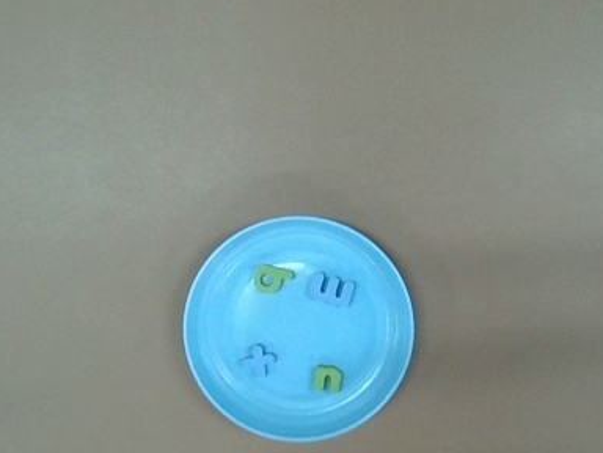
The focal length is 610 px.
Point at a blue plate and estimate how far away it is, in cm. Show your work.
Pixel: (297, 326)
Opposite edges: (182, 329), (413, 329)
Size in pixels = 413 - 182 = 231 px
Actual size ≈ 19.9 cm
Depth = focal length · actual size / size in pixels = 610 · 19.9 / 231 = 52.5 cm
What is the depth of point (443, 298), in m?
0.556
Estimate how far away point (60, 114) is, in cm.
50.9
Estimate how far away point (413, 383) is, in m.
0.568
